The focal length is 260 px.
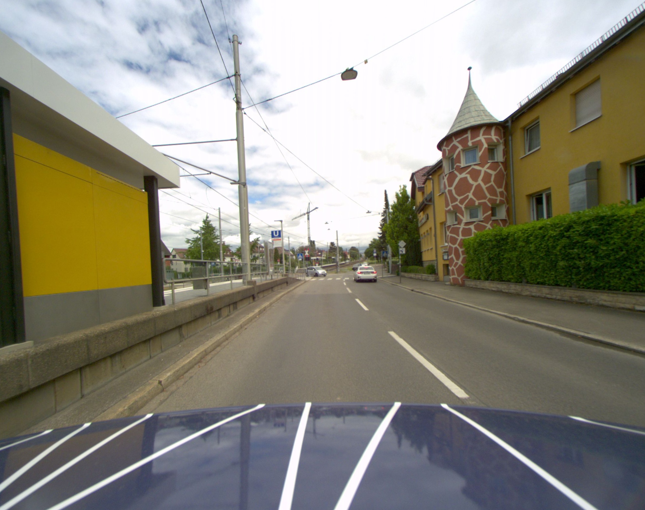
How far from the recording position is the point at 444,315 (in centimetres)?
888

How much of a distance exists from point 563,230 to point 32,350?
11.9m

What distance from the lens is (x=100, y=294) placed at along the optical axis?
10.8 ft

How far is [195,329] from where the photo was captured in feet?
17.9

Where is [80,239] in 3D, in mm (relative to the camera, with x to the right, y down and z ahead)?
(-2948, -183, 3079)

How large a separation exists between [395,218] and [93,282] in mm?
27191

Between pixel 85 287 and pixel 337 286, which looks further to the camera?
pixel 337 286

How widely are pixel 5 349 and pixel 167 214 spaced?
3293mm

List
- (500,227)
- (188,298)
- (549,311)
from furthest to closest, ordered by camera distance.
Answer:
(500,227), (549,311), (188,298)

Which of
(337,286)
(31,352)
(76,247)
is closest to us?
(31,352)

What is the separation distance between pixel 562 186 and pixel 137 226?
48.8ft

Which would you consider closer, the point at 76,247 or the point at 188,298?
the point at 76,247

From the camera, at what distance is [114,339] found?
10.3 ft

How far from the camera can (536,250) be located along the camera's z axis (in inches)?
372

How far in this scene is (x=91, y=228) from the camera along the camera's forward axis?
3.25 meters

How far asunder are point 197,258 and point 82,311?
159 feet

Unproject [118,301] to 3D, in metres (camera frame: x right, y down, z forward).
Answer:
(-2.91, 0.67, 3.58)

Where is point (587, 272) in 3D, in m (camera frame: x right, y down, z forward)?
(7.42, 0.51, 7.82)

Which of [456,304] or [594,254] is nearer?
[594,254]

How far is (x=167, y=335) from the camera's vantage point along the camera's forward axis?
4.27 m

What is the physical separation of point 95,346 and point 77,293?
68 centimetres

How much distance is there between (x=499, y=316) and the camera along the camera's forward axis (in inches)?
320

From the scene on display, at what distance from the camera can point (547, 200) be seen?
1457 cm
